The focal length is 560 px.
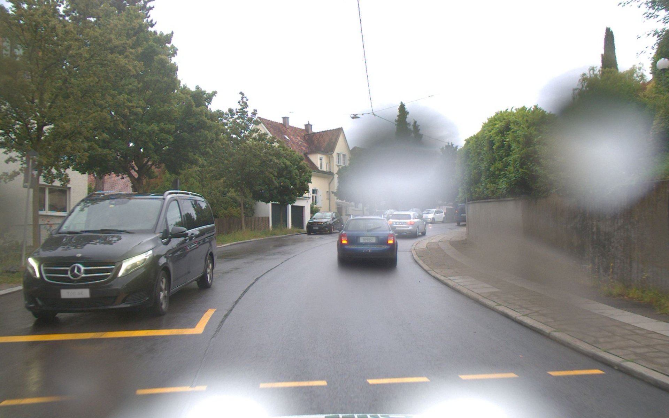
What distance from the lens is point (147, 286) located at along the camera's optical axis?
800cm

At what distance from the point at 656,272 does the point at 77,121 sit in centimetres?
1483

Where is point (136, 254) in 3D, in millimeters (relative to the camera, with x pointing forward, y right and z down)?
(7900, -2856, 654)

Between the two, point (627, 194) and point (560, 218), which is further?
point (560, 218)

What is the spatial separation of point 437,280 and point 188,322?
6.87 metres

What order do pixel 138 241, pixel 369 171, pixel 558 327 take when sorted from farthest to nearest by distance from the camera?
pixel 369 171
pixel 138 241
pixel 558 327

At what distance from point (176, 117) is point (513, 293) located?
45.1ft

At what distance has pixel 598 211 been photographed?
35.4ft

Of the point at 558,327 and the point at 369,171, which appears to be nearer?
the point at 558,327

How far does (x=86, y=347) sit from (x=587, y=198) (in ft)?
30.7

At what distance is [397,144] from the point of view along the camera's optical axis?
190ft

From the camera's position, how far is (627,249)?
9.80m

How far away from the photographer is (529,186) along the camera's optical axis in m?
14.5

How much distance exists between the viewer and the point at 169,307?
8546mm

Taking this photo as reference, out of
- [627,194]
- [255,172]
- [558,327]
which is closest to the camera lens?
[558,327]

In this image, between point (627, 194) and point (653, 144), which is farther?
point (653, 144)

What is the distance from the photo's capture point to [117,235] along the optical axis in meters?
8.49

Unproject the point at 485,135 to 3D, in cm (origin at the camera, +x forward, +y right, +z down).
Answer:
(1647, 427, -196)

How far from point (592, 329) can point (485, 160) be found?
10.7m

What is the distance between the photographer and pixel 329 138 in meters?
59.3

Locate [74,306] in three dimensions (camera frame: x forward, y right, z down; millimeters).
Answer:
(7661, -3622, 1304)

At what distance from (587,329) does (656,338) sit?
33.6 inches

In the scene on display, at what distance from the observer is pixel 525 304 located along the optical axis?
9.08 m
